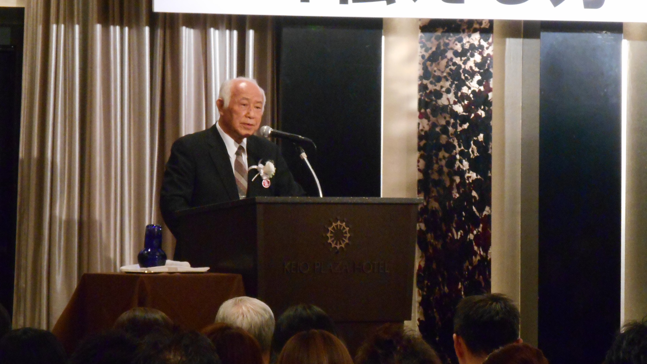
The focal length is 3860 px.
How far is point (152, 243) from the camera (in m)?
14.70
